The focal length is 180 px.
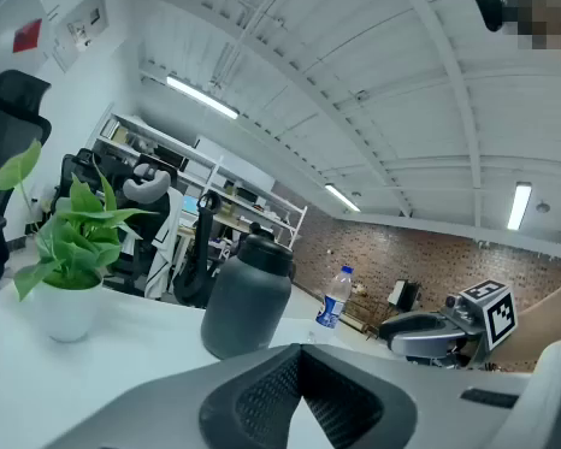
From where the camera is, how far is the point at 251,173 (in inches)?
172.33

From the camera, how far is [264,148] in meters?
3.882

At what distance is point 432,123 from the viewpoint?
1.588 meters

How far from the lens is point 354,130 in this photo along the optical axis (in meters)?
2.408

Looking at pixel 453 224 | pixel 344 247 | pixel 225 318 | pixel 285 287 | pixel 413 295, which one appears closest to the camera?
pixel 225 318

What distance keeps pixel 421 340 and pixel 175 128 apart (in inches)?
189.97

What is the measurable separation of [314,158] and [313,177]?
538 millimetres

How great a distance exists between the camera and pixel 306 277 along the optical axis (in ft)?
15.892

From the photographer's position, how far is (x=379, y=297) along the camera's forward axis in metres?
3.274

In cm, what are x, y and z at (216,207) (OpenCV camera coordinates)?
(-45.7, -12.5, 127.0)

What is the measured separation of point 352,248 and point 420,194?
2023mm

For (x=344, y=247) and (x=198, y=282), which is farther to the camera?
(x=344, y=247)

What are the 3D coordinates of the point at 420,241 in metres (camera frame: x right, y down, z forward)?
(2.924, 0.274, 3.159)

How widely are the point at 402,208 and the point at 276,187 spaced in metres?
3.051

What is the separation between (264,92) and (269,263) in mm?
2951

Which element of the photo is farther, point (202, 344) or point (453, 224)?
point (453, 224)

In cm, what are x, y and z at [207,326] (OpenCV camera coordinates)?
(-13.1, 17.5, 27.6)

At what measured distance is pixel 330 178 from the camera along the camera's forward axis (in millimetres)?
4201

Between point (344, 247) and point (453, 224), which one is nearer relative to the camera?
point (453, 224)

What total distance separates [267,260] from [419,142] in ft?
9.015

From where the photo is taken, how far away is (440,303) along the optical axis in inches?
94.34

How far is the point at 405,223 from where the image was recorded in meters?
3.518

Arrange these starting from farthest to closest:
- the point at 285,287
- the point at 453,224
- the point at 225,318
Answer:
the point at 453,224
the point at 285,287
the point at 225,318
